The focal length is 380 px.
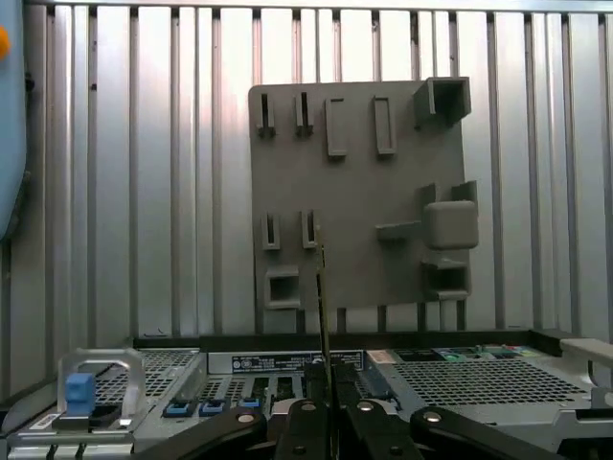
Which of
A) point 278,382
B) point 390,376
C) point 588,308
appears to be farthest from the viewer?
point 588,308

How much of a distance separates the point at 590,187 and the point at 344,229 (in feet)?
0.85

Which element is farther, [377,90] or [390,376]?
[377,90]

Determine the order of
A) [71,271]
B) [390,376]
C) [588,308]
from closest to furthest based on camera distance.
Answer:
[390,376] < [71,271] < [588,308]

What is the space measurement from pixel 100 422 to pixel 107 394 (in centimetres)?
4.3

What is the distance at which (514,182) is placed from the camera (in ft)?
1.25

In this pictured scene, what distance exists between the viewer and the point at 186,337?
0.35m

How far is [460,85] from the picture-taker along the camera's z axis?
13.48 inches

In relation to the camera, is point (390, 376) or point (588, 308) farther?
point (588, 308)

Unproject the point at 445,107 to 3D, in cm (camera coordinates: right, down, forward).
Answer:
(13.9, -12.6, 37.1)

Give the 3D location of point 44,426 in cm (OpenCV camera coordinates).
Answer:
(-13.8, 10.2, 19.9)

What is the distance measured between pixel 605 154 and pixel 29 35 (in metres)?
0.59

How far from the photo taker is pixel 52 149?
363 millimetres

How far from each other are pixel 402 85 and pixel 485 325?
0.25 meters

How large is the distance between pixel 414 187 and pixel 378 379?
18.3cm

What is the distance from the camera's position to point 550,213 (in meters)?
0.38

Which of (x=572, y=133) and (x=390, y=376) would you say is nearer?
(x=390, y=376)

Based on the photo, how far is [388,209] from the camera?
1.207 feet

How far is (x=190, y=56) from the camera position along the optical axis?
371 millimetres

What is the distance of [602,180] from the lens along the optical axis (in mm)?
385

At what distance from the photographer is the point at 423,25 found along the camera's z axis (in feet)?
1.26

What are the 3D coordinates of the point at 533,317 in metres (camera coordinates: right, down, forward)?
(0.229, 0.082, 0.377)

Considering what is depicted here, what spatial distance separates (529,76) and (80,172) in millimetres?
461
